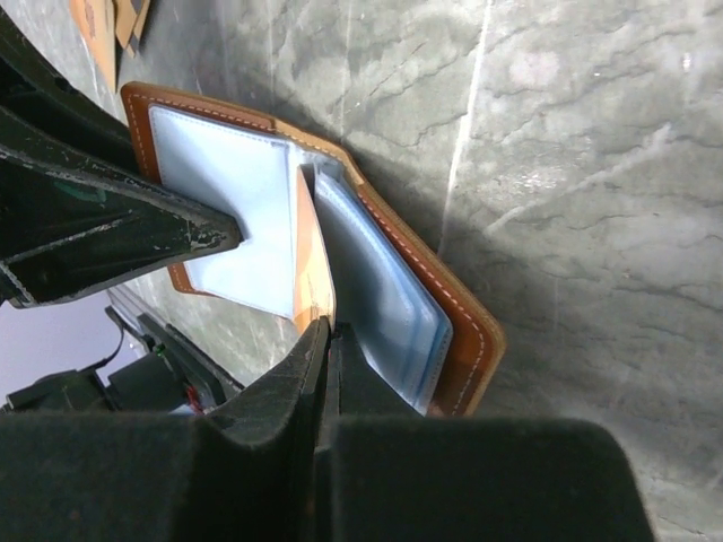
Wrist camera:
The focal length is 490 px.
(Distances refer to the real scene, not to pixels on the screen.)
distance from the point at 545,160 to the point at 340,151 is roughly 6.3 centimetres
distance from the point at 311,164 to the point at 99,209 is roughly 8.5 centimetres
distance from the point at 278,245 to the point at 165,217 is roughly 4.2 centimetres
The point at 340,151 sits 14.3 centimetres from the camera.
